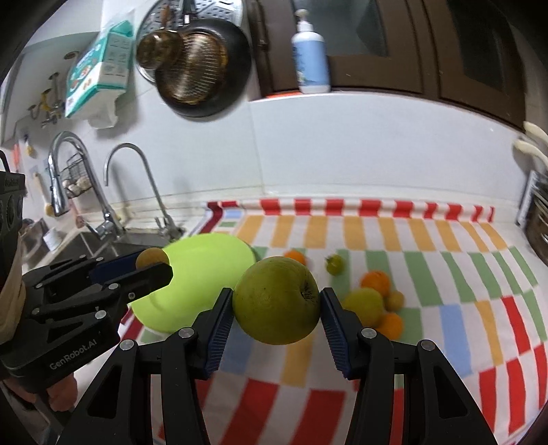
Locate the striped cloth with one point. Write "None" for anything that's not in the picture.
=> (428, 240)
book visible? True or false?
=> false
